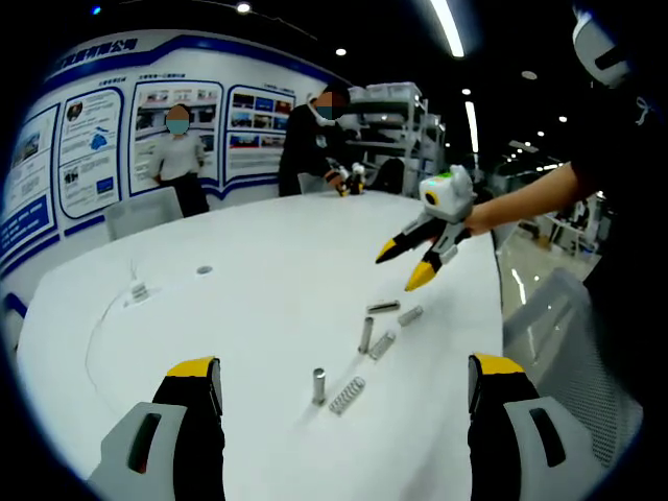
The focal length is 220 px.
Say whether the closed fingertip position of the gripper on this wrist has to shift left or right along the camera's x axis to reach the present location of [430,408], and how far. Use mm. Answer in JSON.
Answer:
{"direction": "right", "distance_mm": 101}

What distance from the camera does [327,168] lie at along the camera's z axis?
4.555 feet

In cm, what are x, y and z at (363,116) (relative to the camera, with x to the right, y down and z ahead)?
(40.2, -244.9, 331.6)

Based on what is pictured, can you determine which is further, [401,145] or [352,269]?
[401,145]

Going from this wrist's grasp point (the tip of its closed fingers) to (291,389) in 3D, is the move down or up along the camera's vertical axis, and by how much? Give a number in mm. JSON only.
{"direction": "down", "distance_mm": 97}

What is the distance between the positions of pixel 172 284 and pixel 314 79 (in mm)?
3153

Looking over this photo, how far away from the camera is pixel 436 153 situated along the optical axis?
3013 millimetres

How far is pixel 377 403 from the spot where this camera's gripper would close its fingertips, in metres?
0.149

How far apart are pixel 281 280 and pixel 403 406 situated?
0.328 metres

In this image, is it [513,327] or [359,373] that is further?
[513,327]

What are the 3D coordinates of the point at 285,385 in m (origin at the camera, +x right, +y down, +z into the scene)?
(-0.065, 0.153, 0.223)

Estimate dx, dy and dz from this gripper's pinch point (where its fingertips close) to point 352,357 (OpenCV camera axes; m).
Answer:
(0.012, 0.078, 0.159)

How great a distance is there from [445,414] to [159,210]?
4.043 ft

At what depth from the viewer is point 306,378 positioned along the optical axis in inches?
9.33

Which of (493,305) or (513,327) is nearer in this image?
(513,327)

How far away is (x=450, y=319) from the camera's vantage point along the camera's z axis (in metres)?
0.349

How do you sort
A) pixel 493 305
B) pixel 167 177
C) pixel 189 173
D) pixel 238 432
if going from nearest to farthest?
pixel 238 432 → pixel 493 305 → pixel 167 177 → pixel 189 173

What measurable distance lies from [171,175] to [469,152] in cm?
541.8

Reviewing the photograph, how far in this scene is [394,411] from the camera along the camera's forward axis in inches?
7.79

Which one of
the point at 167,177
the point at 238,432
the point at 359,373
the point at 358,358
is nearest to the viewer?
the point at 238,432

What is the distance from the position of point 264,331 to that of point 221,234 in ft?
1.603

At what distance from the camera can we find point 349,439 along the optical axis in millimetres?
166

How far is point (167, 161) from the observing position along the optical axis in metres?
1.380

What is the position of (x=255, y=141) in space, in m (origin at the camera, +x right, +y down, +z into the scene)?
(-0.950, -1.269, 2.086)

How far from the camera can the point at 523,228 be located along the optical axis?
4016 millimetres

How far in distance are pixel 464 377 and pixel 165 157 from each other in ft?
7.540

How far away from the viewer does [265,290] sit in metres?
0.400
